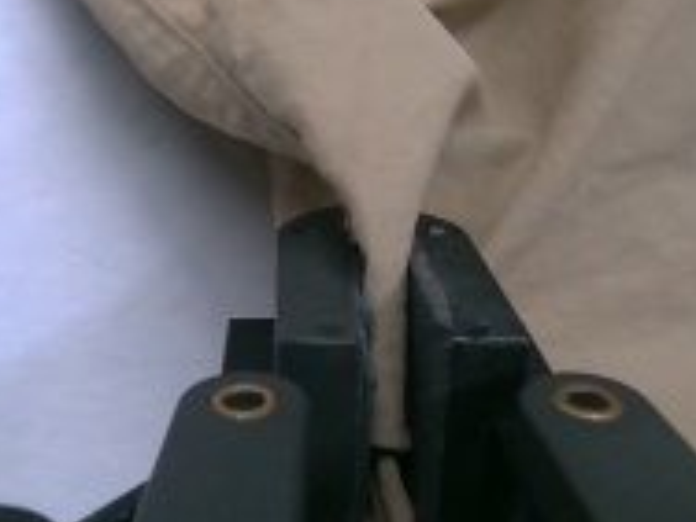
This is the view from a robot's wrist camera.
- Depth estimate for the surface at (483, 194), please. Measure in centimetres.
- 12.2 cm from the camera.
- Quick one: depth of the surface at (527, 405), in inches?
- Approximately 2.9 in.
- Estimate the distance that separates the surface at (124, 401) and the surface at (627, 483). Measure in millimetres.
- Around 72 mm, point to point.
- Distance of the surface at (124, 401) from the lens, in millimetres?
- Estimated at 112 mm.
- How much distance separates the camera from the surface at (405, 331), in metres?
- The camera is 0.090 m from the surface at (405, 331).
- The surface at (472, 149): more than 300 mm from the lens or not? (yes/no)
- no
